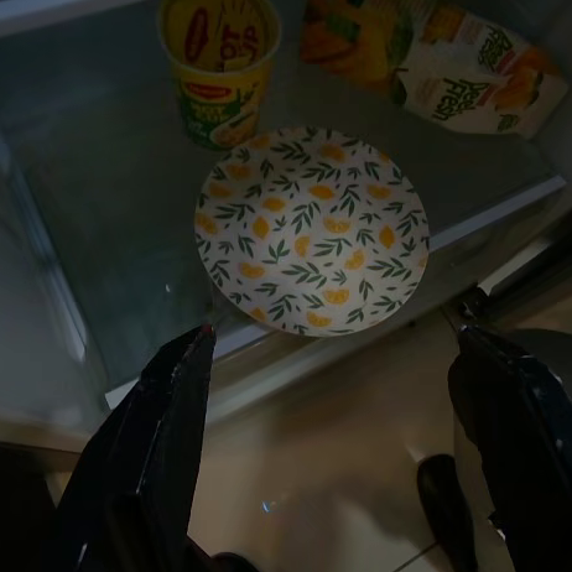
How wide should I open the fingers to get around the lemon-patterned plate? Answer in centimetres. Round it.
14 centimeters or so.

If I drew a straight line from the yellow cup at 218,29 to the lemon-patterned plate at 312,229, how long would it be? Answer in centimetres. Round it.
Just about 12 centimeters.

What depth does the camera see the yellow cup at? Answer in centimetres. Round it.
Estimated at 27 centimeters.

